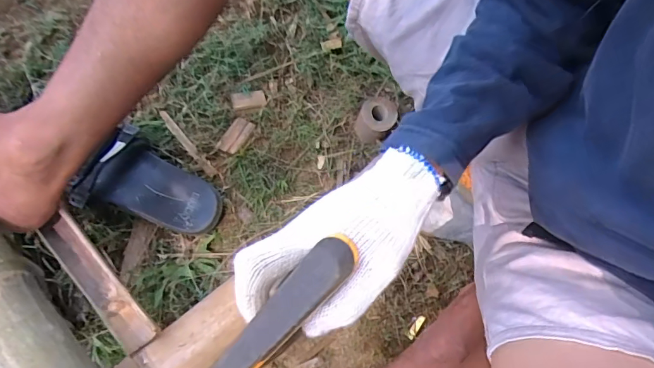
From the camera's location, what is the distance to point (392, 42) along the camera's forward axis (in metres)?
0.464

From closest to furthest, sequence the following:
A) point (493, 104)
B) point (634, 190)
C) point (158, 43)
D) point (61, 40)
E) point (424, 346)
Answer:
point (634, 190), point (493, 104), point (158, 43), point (424, 346), point (61, 40)

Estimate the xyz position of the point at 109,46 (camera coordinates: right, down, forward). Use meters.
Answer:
(-0.207, -0.131, 0.420)

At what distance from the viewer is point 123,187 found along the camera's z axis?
2.101 feet

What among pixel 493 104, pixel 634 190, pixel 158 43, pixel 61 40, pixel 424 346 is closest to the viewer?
pixel 634 190

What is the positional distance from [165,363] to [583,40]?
0.488 meters

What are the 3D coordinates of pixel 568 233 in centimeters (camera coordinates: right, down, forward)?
(17.5, 3.6, 31.9)

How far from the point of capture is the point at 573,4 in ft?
1.010

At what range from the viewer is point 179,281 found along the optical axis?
60.9 centimetres

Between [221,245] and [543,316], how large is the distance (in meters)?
0.462

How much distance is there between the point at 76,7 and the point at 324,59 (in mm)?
408

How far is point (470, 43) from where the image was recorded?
0.345m

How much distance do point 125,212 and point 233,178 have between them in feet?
0.537

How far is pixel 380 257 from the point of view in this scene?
280 mm

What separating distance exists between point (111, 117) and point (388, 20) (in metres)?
0.305

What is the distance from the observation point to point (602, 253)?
0.297 metres

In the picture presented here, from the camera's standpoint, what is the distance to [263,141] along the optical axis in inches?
28.30

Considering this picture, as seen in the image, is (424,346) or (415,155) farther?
(424,346)

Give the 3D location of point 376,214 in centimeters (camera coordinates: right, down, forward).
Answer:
(3.2, 2.0, 28.5)

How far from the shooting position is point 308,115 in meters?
0.756

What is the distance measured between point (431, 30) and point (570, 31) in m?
0.148

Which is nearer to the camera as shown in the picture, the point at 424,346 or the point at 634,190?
the point at 634,190
